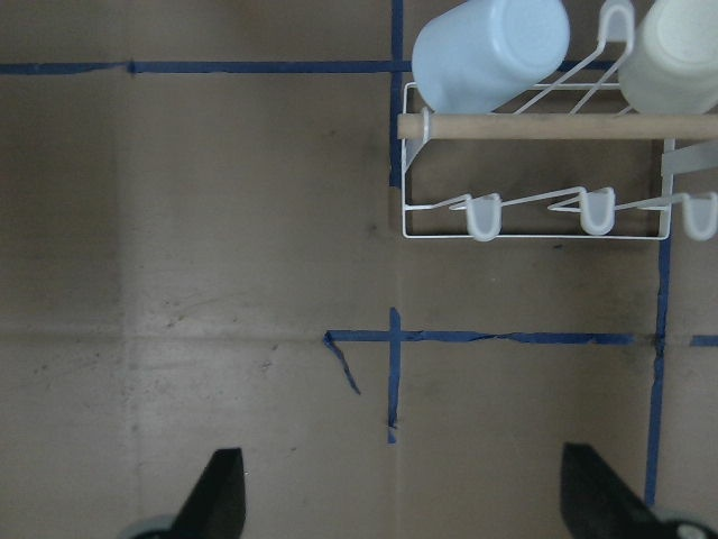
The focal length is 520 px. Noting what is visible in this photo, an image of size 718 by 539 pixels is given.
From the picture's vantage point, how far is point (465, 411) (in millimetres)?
481

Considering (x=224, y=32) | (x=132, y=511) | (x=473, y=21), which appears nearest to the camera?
(x=473, y=21)

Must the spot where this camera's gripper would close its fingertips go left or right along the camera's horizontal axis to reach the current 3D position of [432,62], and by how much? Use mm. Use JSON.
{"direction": "right", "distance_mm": 35}

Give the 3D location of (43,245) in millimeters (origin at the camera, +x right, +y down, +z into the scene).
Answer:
(-292, -22, 478)

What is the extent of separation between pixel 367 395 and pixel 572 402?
18.8cm

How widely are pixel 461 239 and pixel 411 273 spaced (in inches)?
2.13

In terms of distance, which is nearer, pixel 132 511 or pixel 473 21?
pixel 473 21

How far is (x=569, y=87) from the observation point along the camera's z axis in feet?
1.459

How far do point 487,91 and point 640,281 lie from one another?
253mm

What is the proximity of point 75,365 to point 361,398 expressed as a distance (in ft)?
0.884

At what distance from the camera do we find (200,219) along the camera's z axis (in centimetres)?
47.2

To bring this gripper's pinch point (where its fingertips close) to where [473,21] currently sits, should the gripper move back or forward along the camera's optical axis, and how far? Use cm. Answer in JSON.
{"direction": "forward", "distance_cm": 14.4}

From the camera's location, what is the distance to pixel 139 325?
0.482m

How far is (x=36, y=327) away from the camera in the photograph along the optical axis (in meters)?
0.485

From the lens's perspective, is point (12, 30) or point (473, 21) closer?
point (473, 21)

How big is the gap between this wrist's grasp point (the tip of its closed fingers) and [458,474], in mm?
362

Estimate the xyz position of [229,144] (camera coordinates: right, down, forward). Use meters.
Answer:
(-0.117, -0.112, 0.465)

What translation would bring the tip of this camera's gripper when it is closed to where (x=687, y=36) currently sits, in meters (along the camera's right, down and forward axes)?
(0.177, -0.193, 0.140)

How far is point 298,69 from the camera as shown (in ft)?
1.502

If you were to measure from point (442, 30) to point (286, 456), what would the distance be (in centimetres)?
38.4

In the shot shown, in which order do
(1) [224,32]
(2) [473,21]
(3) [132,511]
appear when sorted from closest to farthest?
(2) [473,21]
(1) [224,32]
(3) [132,511]

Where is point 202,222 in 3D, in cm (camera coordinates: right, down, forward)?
(-14.4, -4.2, 47.2)

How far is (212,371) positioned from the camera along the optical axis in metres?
0.485

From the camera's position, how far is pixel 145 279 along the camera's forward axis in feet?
1.569

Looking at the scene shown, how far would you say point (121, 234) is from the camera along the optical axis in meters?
0.475

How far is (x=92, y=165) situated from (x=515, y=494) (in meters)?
0.492

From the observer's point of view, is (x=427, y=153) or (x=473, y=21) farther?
(x=427, y=153)
